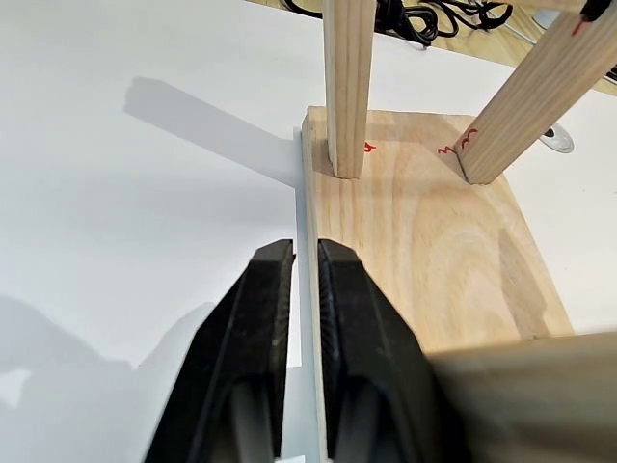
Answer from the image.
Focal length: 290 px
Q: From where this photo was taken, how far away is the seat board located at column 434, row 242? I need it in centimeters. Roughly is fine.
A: Close to 17 centimeters.
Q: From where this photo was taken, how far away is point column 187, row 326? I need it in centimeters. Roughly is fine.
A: Close to 15 centimeters.
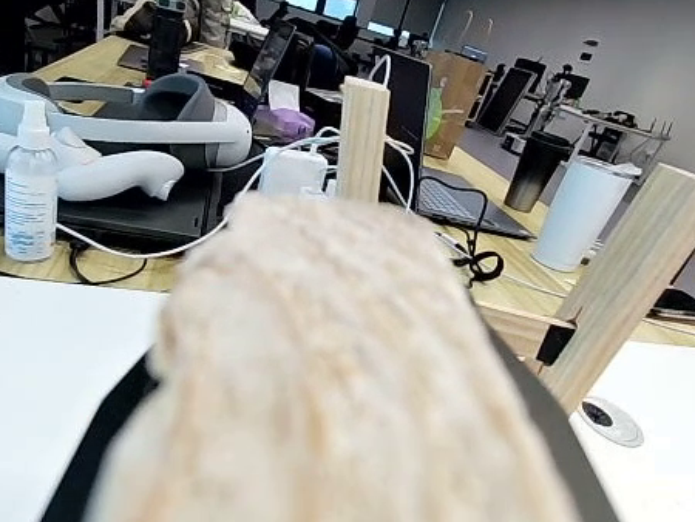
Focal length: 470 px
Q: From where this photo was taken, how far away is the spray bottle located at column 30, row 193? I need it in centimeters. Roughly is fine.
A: Close to 37 centimeters.
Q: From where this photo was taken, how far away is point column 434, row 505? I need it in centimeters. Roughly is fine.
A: Close to 5 centimeters.
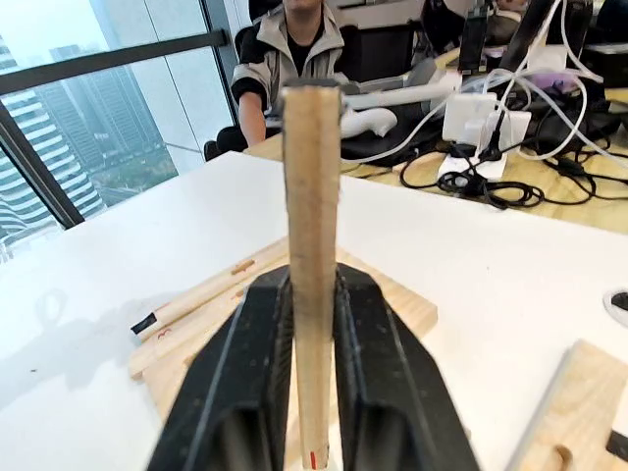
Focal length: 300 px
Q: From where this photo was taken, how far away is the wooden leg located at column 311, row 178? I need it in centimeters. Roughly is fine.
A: Close to 7 centimeters.
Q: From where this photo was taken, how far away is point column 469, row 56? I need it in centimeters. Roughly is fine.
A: Close to 108 centimeters.
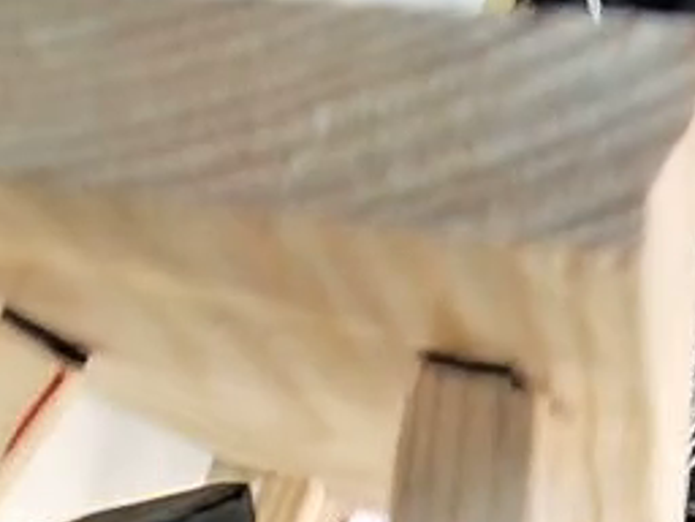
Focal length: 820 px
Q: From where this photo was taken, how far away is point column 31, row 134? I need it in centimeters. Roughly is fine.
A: Close to 8 centimeters.
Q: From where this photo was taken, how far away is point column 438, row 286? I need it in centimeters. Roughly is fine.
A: Close to 7 centimeters.
